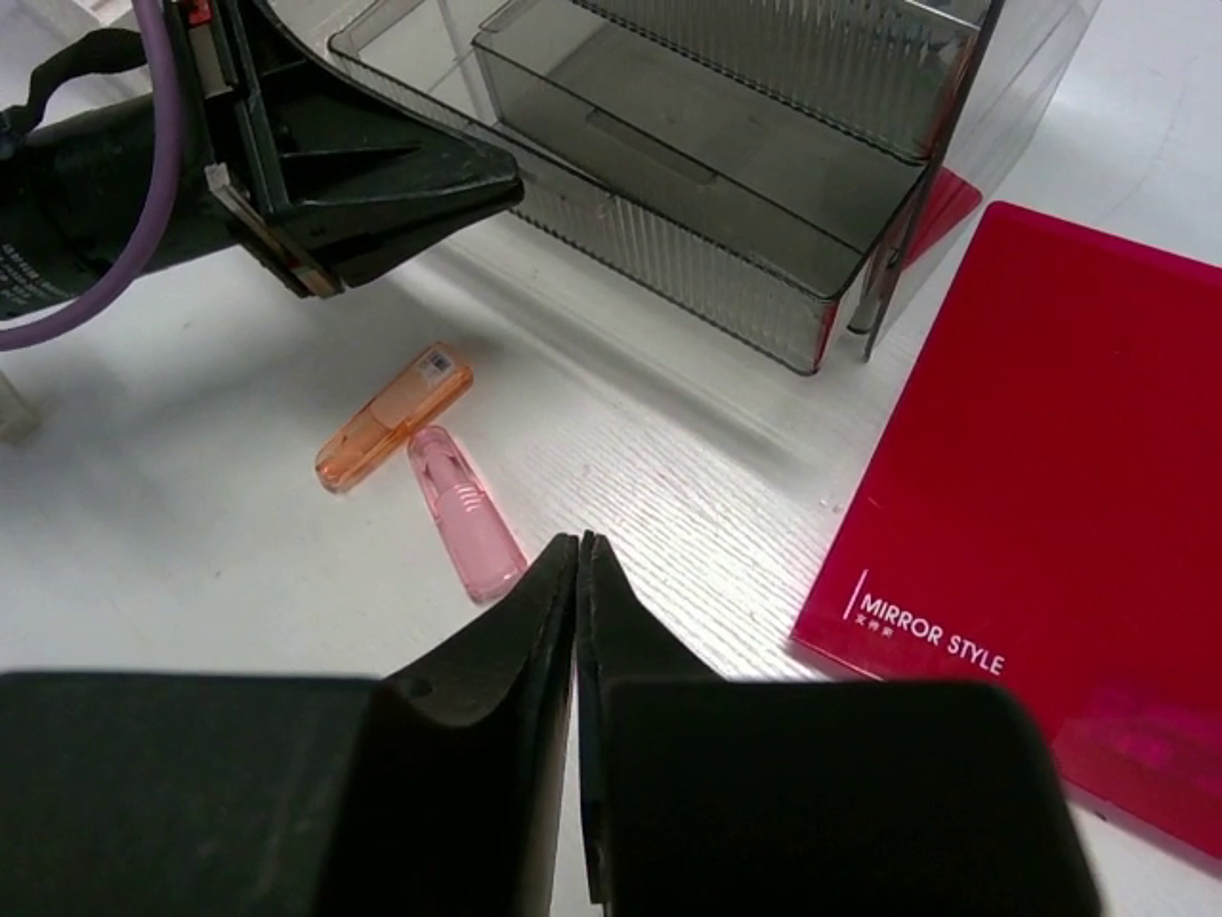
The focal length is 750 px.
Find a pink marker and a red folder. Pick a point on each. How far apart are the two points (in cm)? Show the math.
Pink marker: pixel (482, 545), depth ~ 31.0 cm
Red folder: pixel (1028, 545), depth ~ 28.7 cm
Difference in the image plane ~ 21.4 cm
Depth difference = 31.0 - 28.7 = 2.3 cm
Distance = sqrt(difference in the image plane**2 + depth difference**2) = sqrt(21.4**2 + 2.3**2) = 21.5 cm
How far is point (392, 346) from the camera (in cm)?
37.1
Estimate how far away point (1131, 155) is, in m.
0.364
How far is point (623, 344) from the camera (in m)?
0.356
